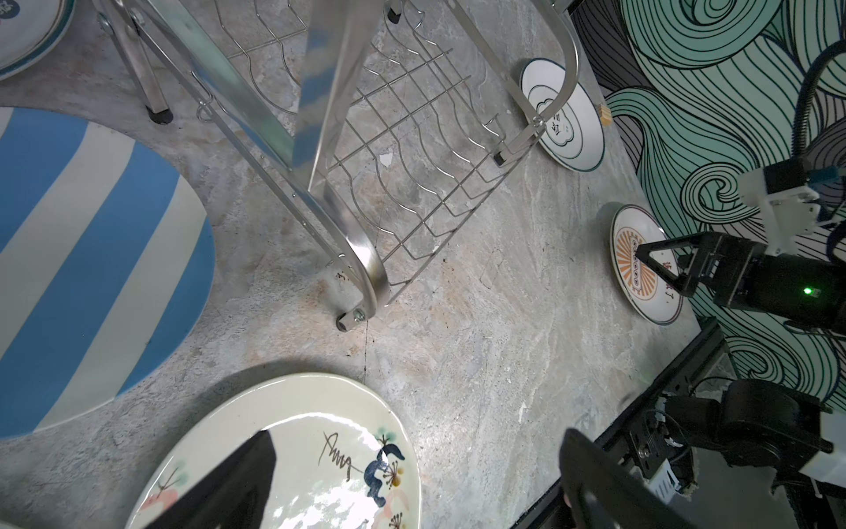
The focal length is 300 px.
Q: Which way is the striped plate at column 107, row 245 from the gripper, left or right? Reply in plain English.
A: Left.
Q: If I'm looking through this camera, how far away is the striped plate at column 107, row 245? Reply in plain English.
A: Its depth is about 8.4 inches.
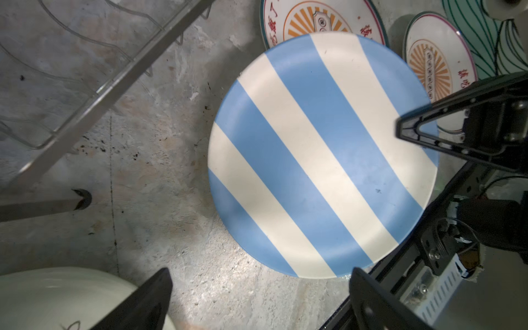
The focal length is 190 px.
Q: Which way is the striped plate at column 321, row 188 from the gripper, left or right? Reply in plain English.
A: Right.
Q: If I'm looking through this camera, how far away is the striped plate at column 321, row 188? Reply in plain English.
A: Its depth is about 6.7 inches.
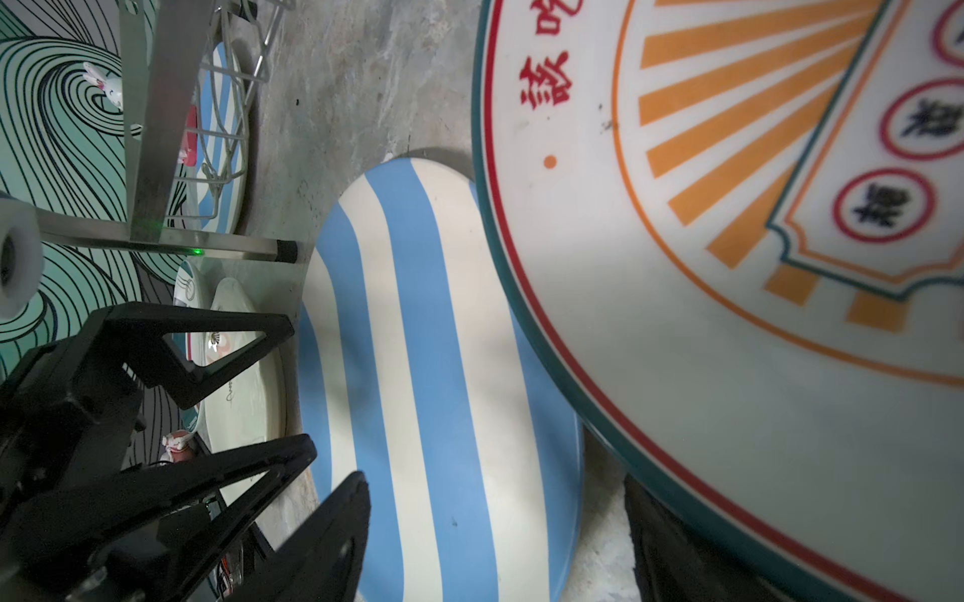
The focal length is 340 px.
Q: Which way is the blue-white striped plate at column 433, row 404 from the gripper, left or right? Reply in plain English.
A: Left.
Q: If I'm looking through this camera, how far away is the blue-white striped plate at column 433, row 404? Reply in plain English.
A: Its depth is about 5.9 inches.
